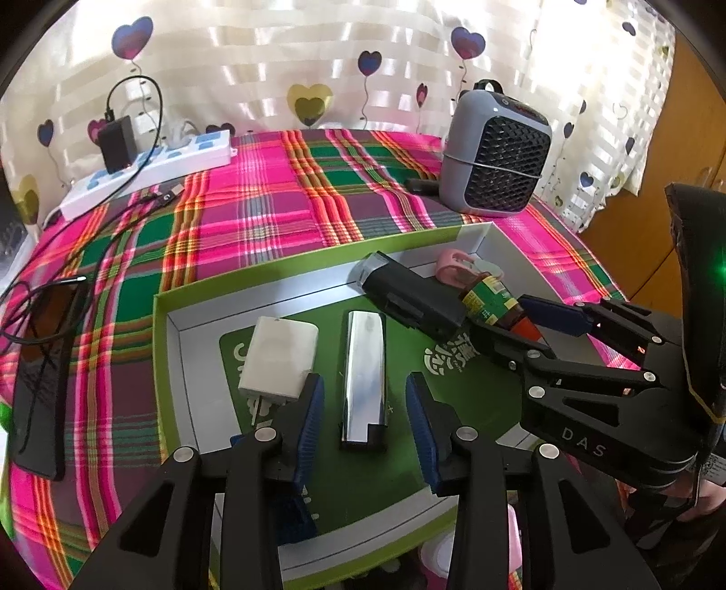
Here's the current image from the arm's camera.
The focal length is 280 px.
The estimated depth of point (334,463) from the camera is 4.6 in.
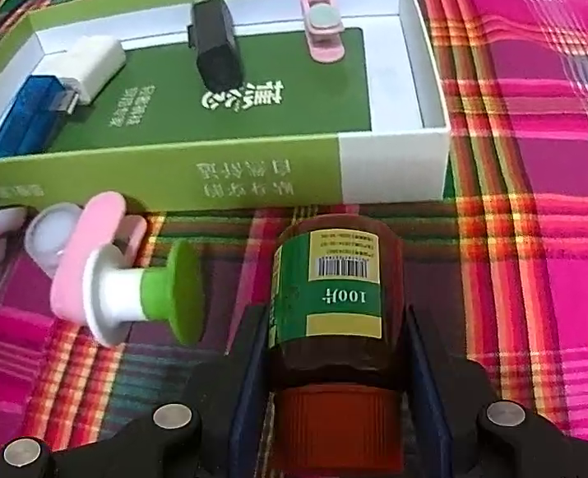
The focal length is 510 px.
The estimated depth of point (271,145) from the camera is 6.4 in.
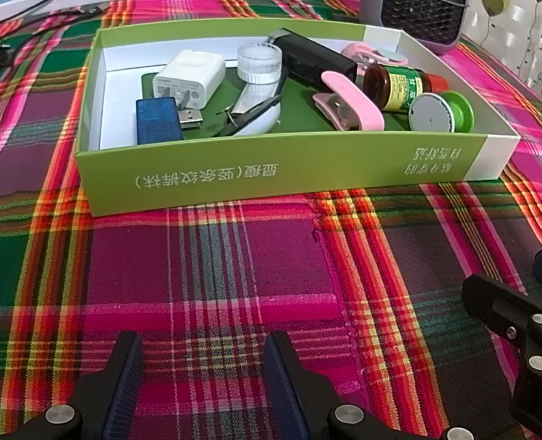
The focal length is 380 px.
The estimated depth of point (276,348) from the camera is 4.1 in.
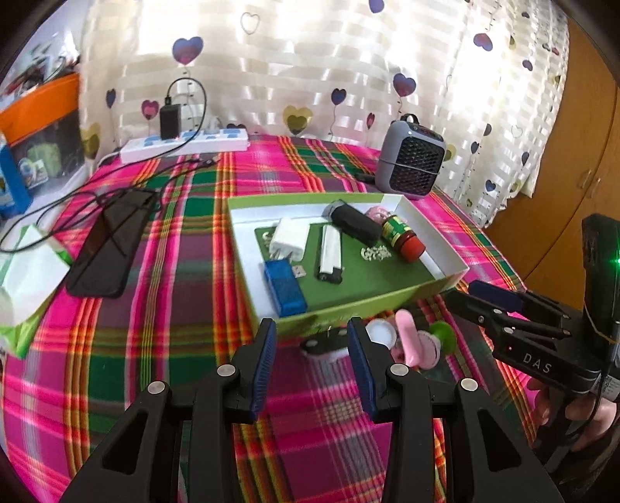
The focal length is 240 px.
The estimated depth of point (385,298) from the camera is 7.0 in.
